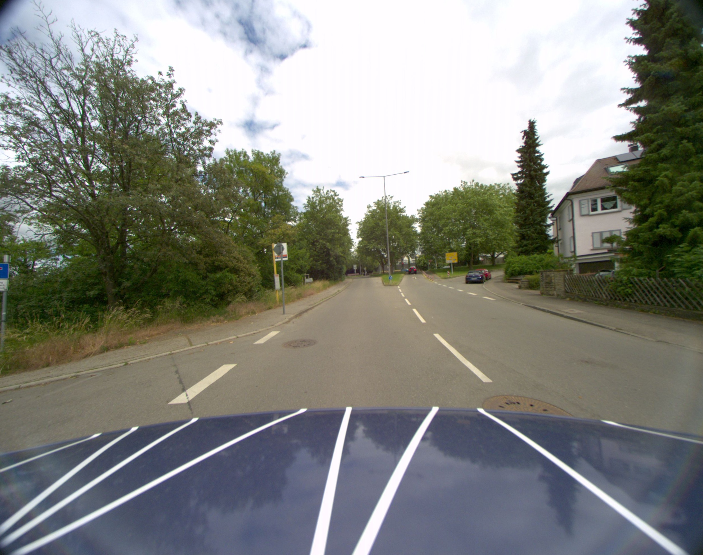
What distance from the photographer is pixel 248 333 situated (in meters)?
8.02

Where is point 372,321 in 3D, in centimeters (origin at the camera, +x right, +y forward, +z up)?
(74, 897, -155)

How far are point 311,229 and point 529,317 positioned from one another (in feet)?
100

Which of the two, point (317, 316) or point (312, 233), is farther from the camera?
point (312, 233)

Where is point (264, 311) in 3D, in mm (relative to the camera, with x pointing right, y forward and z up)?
(-4139, 12097, -1625)

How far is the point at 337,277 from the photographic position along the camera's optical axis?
136 ft

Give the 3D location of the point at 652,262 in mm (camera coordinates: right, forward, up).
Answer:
(9799, 8427, 478)

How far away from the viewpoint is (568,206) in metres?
23.8

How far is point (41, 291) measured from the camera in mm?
7978

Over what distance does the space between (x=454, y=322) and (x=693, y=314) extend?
577 cm

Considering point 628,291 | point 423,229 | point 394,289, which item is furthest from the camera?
point 423,229

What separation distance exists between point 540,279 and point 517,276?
35.1ft

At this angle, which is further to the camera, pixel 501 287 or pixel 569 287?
pixel 501 287

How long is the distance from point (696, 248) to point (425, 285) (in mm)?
20275

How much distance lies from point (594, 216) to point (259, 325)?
26.7 m

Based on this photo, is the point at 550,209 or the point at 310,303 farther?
the point at 550,209

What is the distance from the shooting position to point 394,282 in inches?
1226

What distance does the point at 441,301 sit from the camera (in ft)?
45.9

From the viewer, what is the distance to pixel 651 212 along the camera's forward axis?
27.7 ft

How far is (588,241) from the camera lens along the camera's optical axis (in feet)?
69.5

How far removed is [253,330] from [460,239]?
51624 mm

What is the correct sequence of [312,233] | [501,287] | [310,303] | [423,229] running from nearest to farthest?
[310,303] < [501,287] < [312,233] < [423,229]

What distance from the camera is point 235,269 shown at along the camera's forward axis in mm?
11449
